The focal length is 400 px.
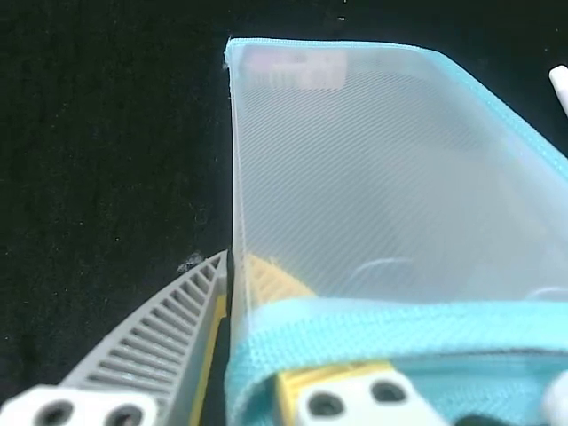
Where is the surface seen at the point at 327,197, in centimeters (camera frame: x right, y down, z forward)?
(2.6, -0.5, 19.9)

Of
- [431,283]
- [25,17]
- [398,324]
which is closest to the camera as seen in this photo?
[398,324]

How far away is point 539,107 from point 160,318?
28.0 centimetres

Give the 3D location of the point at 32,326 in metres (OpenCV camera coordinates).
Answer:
(-0.137, 0.067, 0.230)

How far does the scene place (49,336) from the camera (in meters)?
0.230

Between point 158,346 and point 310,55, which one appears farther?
point 310,55

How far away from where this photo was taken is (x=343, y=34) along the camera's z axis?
260 millimetres

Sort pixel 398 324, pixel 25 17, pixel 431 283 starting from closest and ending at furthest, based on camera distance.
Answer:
pixel 398 324 < pixel 431 283 < pixel 25 17

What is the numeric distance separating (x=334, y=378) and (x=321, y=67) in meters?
0.201

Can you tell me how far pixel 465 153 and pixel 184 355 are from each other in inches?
7.77

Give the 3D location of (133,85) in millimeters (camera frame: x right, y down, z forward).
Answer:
(-85, -74, 246)

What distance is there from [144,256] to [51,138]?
88mm

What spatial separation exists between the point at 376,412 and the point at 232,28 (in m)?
0.240

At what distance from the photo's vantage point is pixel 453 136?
23.6 centimetres

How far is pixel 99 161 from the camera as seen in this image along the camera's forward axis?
0.240 metres

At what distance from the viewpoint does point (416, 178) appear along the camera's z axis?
214mm

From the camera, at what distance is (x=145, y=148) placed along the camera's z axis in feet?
0.798

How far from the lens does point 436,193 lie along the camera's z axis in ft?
0.687

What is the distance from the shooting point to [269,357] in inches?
3.27

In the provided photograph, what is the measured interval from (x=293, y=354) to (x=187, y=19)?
0.232 metres

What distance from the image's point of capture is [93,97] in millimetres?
243

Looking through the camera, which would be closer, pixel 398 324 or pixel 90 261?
pixel 398 324

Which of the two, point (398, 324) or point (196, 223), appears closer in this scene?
point (398, 324)
